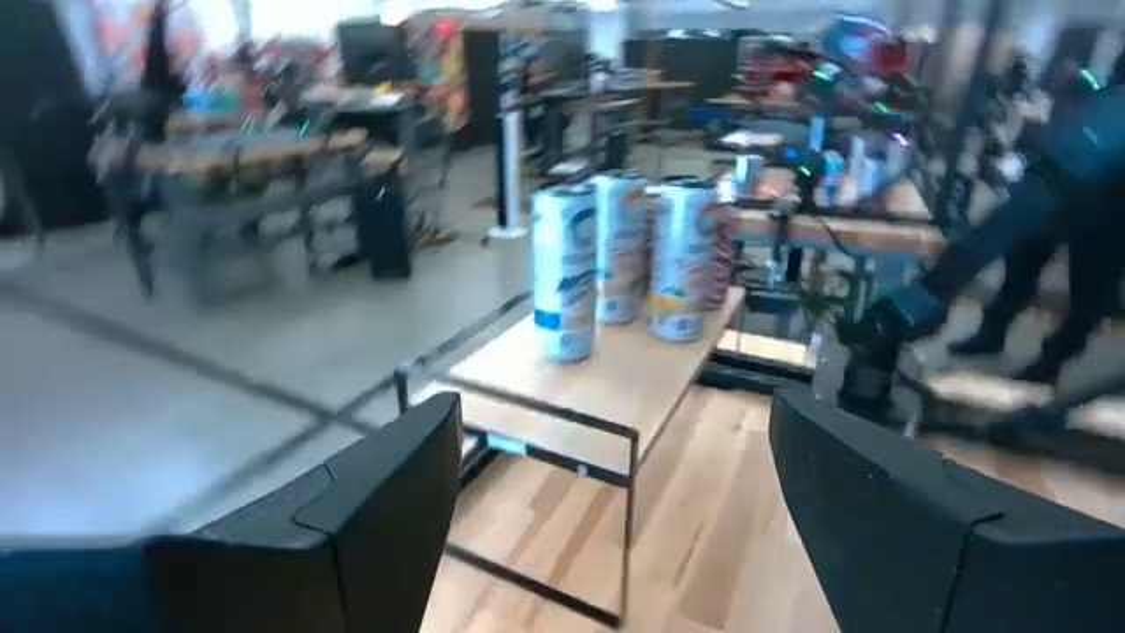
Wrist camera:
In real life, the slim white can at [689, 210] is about 6 in long.
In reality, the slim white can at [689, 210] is 2 in wide.
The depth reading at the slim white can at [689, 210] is 21 in.
